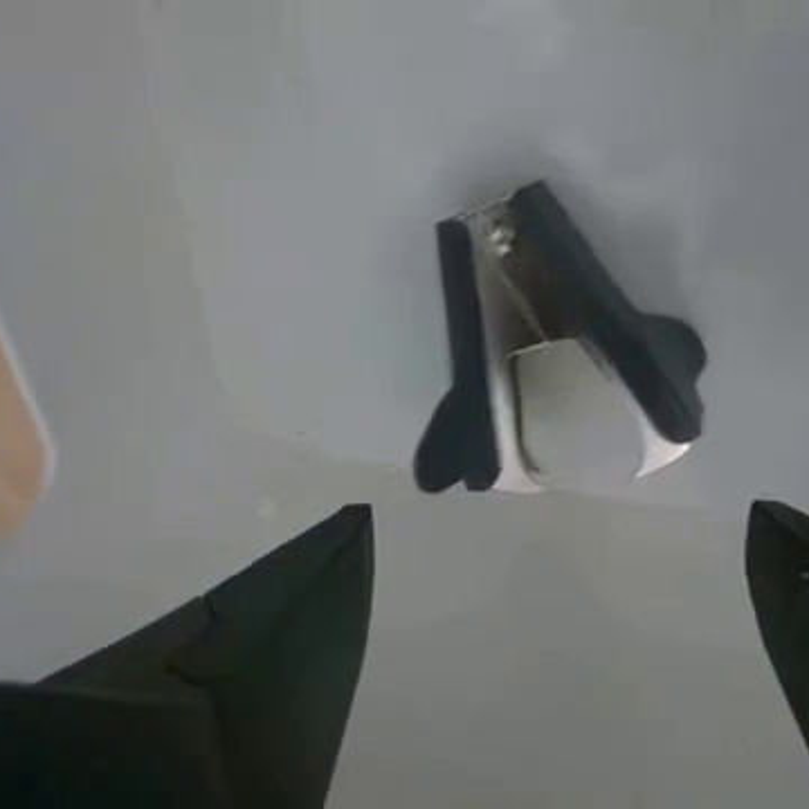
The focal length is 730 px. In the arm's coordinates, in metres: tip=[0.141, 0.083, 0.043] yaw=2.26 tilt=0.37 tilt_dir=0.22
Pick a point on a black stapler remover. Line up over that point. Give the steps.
Black stapler remover: at (535, 295)
Going straight down, the gripper lands at: (587, 399)
Gap right in the image ≈ -0.010 m
Gap up in the image ≈ 0.017 m
Image right, in the arm's axes = (cos(yaw), sin(yaw)) = (cos(2.26), sin(2.26)) = (-0.636, 0.772)
Image up, in the arm's axes = (-sin(yaw), cos(yaw)) = (-0.772, -0.636)
Move = gap right × image right + gap up × image up = -0.010 × (-0.636, 0.772) + 0.017 × (-0.772, -0.636) = (-0.007, -0.019) m
New position = tip + move = (0.141, 0.083) + (-0.007, -0.019) = (0.134, 0.064) m
Length of the move = √((-0.007)² + (-0.019)²) = 0.02025 m
Lined up to begin with (within 0.02 m)? 0.02025 ≥ 0.02, so no
